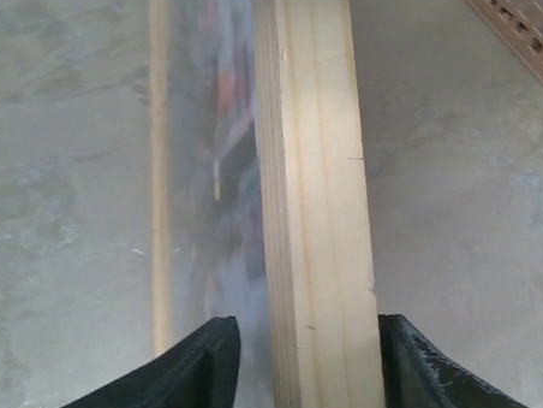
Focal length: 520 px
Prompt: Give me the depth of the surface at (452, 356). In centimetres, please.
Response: Approximately 41.6 cm.

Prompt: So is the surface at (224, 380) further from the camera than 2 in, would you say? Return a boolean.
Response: true

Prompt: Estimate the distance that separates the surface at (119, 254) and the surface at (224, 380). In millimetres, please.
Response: I'd say 335 mm.

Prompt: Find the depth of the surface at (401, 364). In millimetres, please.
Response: Around 109 mm.

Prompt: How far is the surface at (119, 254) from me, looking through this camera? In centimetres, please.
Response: Around 43.9 cm.

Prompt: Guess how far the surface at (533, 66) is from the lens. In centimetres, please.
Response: Roughly 47.1 cm.

